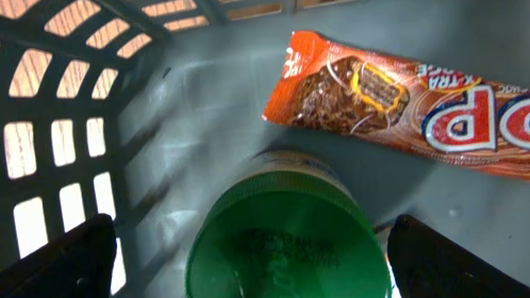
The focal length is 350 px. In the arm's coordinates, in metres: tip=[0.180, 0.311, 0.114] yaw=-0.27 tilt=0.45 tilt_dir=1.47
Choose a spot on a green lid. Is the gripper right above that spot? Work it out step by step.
Green lid: at (285, 248)
Spot straight below the gripper: (245, 234)
Offset right in the picture ≈ 0.010 m
Offset up in the picture ≈ 0.000 m
Picture right, in the arm's axes = (cos(yaw), sin(yaw)) = (cos(-0.27), sin(-0.27)) = (0.964, -0.267)
Picture up, in the arm's axes = (-sin(yaw), cos(yaw)) = (0.267, 0.964)
Move = offset right · picture right + offset up · picture up = 0.010 · (0.964, -0.267) + 0.000 · (0.267, 0.964) = (0.010, -0.003) m
Goal = tip + move = (0.180, 0.311) + (0.010, -0.003) = (0.190, 0.308) m
Distance to move = √(0.010² + (-0.003)²) = 0.010 m
Lined up (within 0.02 m)? 0.010 < 0.02, so yes
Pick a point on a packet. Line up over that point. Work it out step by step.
Packet: at (492, 127)
Spot straight below the gripper: (245, 234)
Offset right in the picture ≈ 0.111 m
Offset up in the picture ≈ 0.027 m
Picture right, in the arm's axes = (cos(yaw), sin(yaw)) = (cos(-0.27), sin(-0.27)) = (0.964, -0.267)
Picture up, in the arm's axes = (-sin(yaw), cos(yaw)) = (0.267, 0.964)
Move = offset right · picture right + offset up · picture up = 0.111 · (0.964, -0.267) + 0.027 · (0.267, 0.964) = (0.114, -0.004) m
Goal = tip + move = (0.180, 0.311) + (0.114, -0.004) = (0.294, 0.307) m
Distance to move = √(0.114² + (-0.004)²) = 0.114 m
Lined up to begin with (within 0.02 m)? 0.114 ≥ 0.02, so no
